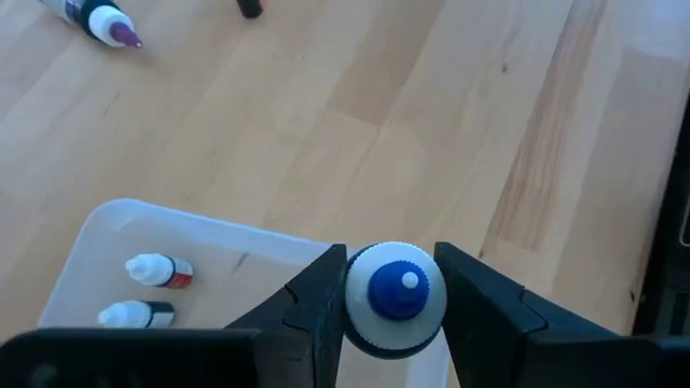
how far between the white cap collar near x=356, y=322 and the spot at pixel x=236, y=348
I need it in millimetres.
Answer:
It's about 55 mm.
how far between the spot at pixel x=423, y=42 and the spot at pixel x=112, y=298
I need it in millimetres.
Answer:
It's about 292 mm.
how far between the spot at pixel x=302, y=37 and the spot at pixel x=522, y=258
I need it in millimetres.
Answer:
It's about 236 mm.
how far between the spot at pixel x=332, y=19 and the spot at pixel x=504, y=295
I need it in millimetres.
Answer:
It's about 282 mm.
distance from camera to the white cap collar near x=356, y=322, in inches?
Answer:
Somewhere near 3.4 in.
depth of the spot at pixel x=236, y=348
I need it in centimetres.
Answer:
It's 3.5 cm away.
